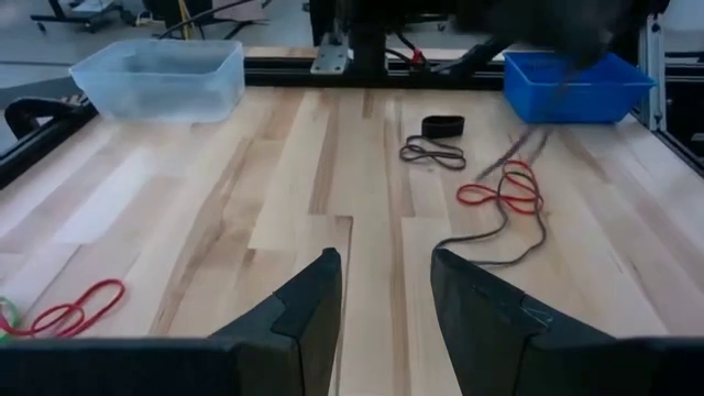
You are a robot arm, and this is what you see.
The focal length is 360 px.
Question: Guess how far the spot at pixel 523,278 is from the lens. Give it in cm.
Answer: The camera sees the spot at pixel 523,278 at a depth of 27.5cm.

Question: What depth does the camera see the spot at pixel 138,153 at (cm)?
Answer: The depth at the spot at pixel 138,153 is 40.7cm.

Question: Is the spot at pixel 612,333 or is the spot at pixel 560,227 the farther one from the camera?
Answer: Between the spot at pixel 612,333 and the spot at pixel 560,227, the more distant from the lens is the spot at pixel 560,227.

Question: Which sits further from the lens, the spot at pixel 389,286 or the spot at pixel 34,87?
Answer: Comparing the spot at pixel 34,87 with the spot at pixel 389,286, the object at greater depth is the spot at pixel 34,87.

